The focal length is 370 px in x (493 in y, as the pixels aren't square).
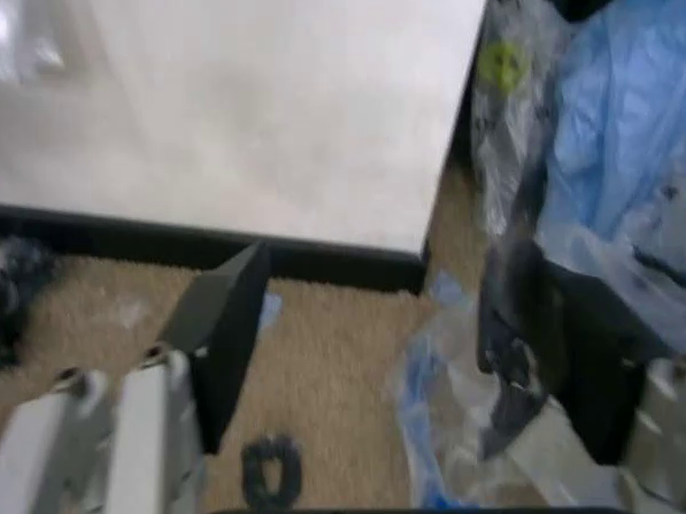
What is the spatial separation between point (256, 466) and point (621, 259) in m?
0.368

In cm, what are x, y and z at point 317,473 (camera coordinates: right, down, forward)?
(-2.5, 15.9, 36.4)

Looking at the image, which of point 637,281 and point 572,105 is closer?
point 637,281

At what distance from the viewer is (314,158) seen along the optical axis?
387 millimetres

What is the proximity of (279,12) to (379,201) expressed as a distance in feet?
0.581

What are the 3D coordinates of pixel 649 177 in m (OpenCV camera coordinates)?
(0.340, -0.066, 0.407)

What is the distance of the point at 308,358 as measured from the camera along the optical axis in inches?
16.87

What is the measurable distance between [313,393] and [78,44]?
33.1cm

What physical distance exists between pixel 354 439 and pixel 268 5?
1.040ft

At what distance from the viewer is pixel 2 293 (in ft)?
1.365

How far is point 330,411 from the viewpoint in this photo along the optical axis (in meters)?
0.399

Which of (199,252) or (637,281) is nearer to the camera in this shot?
(637,281)

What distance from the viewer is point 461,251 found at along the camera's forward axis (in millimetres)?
507

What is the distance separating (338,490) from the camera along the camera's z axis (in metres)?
0.359

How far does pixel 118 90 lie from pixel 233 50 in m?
0.117

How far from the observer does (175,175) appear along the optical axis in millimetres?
399

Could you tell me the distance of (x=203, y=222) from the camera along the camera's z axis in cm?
43.4

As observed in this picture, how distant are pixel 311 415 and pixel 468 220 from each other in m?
0.303

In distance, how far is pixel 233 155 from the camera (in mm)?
386

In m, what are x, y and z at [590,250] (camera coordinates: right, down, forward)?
(0.234, -0.005, 0.350)
